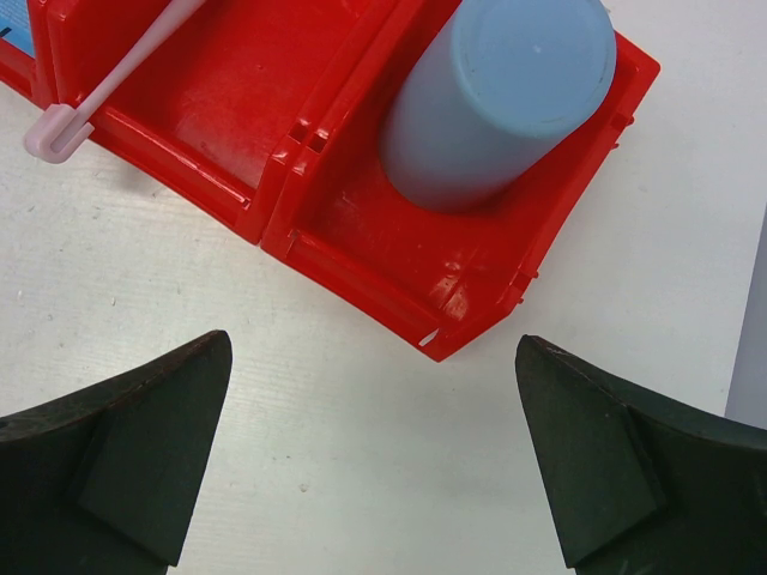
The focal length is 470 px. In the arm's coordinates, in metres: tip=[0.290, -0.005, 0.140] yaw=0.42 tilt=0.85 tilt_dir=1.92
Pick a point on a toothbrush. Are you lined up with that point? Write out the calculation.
Toothbrush: at (62, 128)
Where the gripper would land, going straight down: (356, 310)
Offset right in the image ≈ -0.140 m
Offset up in the image ≈ 0.091 m
Image right, in the arm's axes = (cos(yaw), sin(yaw)) = (cos(0.42), sin(0.42)) = (0.913, 0.408)
Image up, in the arm's axes = (-sin(yaw), cos(yaw)) = (-0.408, 0.913)
Move = offset right × image right + offset up × image up = -0.140 × (0.913, 0.408) + 0.091 × (-0.408, 0.913) = (-0.165, 0.026) m
Target = tip + move = (0.290, -0.005) + (-0.165, 0.026) = (0.125, 0.021) m
Distance to move = √((-0.165)² + 0.026²) = 0.167 m
Lined up (within 0.02 m)? 0.167 ≥ 0.02, so no
